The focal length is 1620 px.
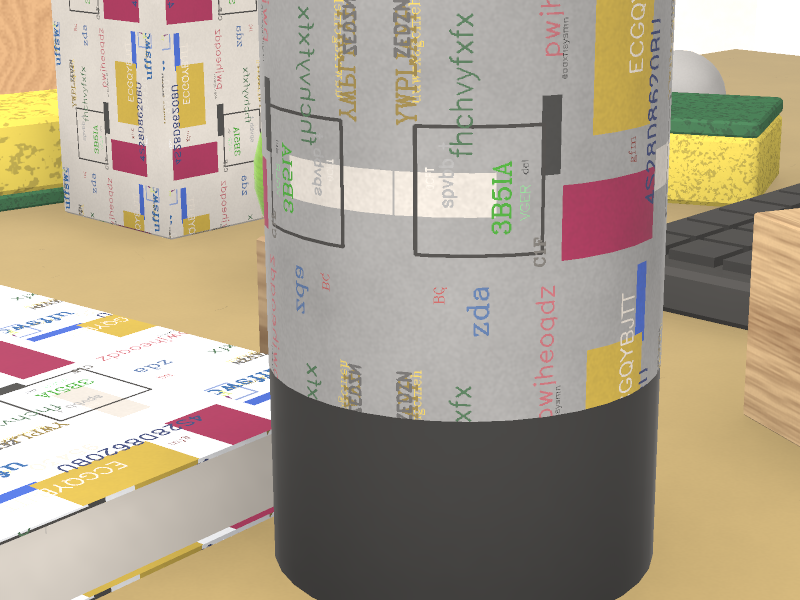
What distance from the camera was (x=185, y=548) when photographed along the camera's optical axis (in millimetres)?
322

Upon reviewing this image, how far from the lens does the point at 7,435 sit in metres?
0.332

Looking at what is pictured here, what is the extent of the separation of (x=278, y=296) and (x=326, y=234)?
0.022 m

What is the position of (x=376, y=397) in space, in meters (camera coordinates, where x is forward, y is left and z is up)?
(0.282, 0.004, -0.017)

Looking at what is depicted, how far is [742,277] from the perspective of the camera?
466 millimetres

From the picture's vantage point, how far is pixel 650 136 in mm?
283

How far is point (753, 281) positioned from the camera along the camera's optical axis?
15.18 inches

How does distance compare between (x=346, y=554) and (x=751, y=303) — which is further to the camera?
(x=751, y=303)

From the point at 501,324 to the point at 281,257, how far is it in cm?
4.4

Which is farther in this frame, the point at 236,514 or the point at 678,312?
the point at 678,312

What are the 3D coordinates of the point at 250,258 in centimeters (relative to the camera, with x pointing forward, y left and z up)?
(54.6, 5.1, 1.4)

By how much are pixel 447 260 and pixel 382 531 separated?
5.2cm

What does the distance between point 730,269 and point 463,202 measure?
0.727ft

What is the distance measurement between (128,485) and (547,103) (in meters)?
0.109

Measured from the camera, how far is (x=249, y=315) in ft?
1.579

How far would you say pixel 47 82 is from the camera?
997 millimetres

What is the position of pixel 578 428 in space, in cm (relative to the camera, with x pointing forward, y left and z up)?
(28.5, -3.1, -2.3)

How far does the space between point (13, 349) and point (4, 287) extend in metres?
0.057

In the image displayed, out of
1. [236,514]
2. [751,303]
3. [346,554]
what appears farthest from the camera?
[751,303]

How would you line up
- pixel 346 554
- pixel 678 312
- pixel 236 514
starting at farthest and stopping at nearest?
pixel 678 312 → pixel 236 514 → pixel 346 554

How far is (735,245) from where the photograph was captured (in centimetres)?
49.2

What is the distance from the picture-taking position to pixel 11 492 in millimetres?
303

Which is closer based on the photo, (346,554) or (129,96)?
(346,554)
